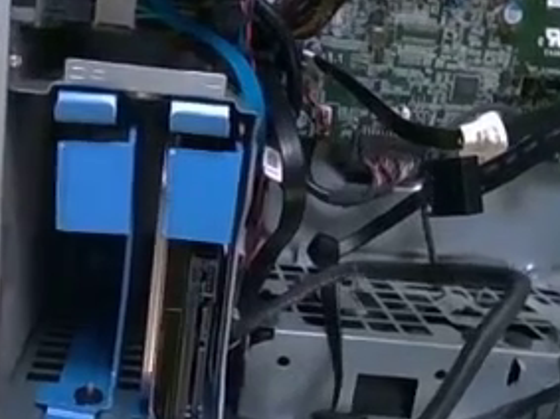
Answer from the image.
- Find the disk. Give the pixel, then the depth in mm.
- (188, 317), 233 mm
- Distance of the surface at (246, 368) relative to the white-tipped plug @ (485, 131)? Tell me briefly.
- I get 123 mm.
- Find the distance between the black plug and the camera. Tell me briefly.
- It's about 189 mm away.
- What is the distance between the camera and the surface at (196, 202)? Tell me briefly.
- 219 mm.
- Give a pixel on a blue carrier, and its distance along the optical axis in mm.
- (204, 180), 218 mm
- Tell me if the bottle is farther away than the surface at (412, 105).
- I don't see any bottle in this image.
